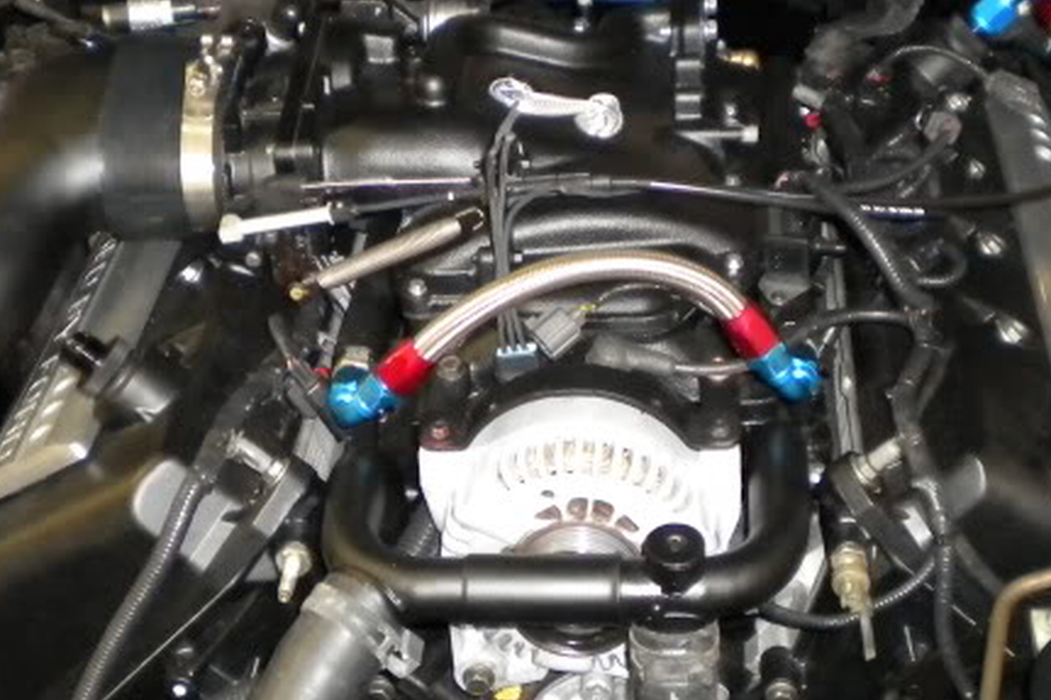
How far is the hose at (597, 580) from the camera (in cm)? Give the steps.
Edges: (321, 540), (812, 516)
True size ≈ 24.5 cm
Size in pixels = √((812 − 321)² + (540 − 516)²) = 492 px
Focal length ≈ 1970 px
Depth = focal length × true size / size in pixels = 1970 × 24.5 / 492 = 98.1 cm
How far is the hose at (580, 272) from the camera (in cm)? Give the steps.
Edges: (325, 397), (818, 370)
True size ≈ 27.5 cm
Size in pixels = √((818 − 325)² + (397 − 370)²) = 494 px
Depth = focal length × true size / size in pixels = 1970 × 27.5 / 494 = 109.7 cm
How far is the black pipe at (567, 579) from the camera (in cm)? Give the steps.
Edges: (322, 539), (813, 514)
True size ≈ 24.5 cm
Size in pixels = √((813 − 322)² + (539 − 514)²) = 492 px
Depth = focal length × true size / size in pixels = 1970 × 24.5 / 492 = 98.1 cm
